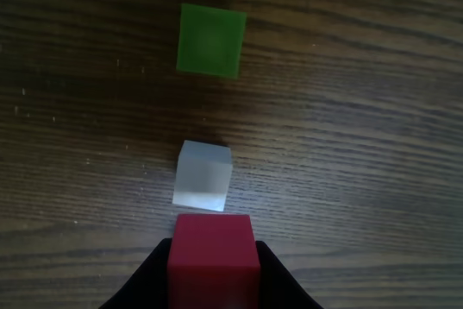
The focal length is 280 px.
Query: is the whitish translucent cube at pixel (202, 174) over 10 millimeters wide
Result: Yes.
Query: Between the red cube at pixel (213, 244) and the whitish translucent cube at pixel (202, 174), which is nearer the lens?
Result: red cube
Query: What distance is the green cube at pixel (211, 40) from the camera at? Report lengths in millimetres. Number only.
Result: 114
